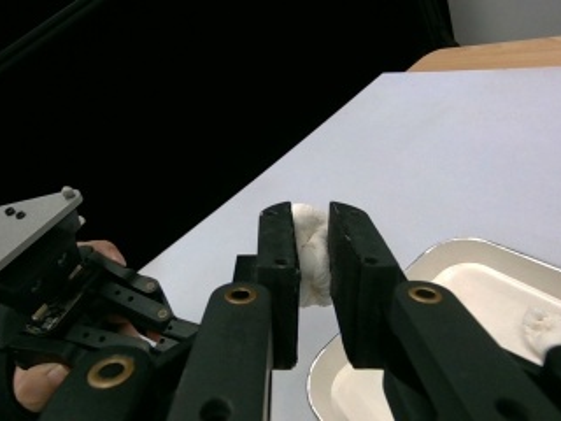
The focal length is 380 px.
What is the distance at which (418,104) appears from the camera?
464 millimetres

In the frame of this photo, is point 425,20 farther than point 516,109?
Yes

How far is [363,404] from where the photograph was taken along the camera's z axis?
0.222 m

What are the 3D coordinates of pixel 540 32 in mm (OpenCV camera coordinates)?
(847, -580, 1235)

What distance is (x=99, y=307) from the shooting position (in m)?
0.227

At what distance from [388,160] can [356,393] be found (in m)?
0.252

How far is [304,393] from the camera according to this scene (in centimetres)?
25.0

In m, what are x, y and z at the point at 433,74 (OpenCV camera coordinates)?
(0.204, -0.180, 0.505)

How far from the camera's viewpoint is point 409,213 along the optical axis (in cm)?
32.7

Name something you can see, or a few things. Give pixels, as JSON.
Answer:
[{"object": "small lumpy white marshmallow", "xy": [309, 251]}]

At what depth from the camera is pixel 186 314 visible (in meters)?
0.391

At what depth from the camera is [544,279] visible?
21.0 cm

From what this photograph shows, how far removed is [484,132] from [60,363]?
37.6 centimetres

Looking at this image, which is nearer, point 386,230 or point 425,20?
point 386,230

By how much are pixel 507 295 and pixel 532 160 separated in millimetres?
131

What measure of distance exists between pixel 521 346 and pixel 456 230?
10.3 cm

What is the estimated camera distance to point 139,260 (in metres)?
1.243

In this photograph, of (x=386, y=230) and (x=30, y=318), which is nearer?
(x=30, y=318)
